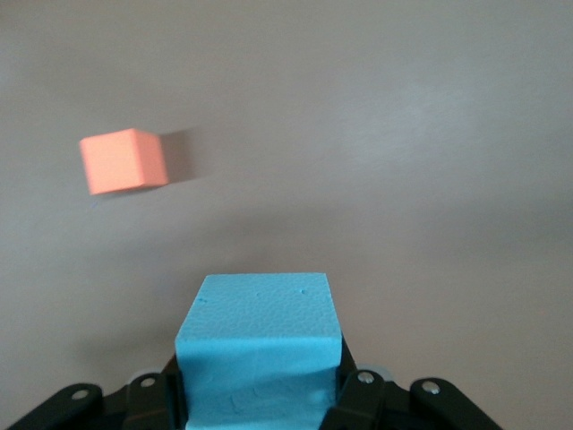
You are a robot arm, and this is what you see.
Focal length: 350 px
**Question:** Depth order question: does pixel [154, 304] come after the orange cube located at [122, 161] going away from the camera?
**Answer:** Yes

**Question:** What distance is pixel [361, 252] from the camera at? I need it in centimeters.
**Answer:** Roughly 41.7 cm

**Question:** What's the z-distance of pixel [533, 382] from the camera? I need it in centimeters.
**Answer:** Roughly 41.7 cm

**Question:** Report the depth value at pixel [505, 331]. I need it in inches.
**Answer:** Roughly 16.3 in

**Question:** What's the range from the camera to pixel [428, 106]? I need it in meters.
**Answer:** Roughly 0.392 m

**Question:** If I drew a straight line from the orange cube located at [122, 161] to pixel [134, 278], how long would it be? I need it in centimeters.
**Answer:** Roughly 16.1 cm

